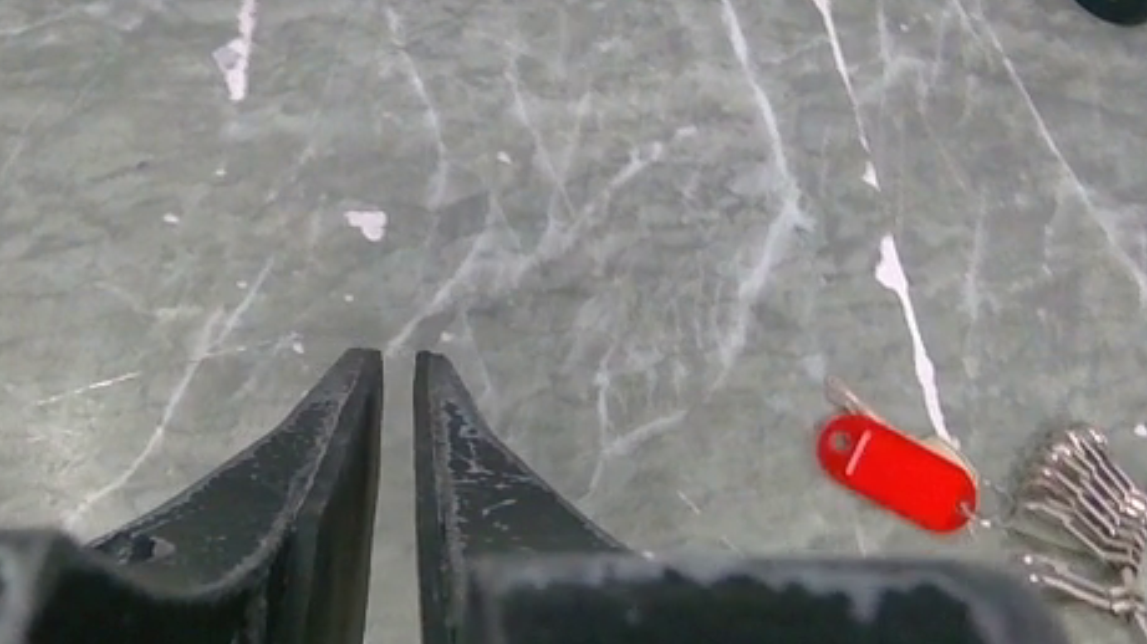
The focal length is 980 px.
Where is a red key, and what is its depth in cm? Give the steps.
Position in the image: (867, 456)
Edges: (819, 434), (973, 511)
Size in pixels = √((973 - 819)² + (511 - 434)²) = 172 px
Physical size ≈ 5.0 cm
Distance = focal length × physical size / size in pixels = 980 × 5.0 / 172 = 28.5 cm
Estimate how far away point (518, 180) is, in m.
0.33
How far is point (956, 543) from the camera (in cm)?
29.0
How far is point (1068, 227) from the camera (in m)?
0.34
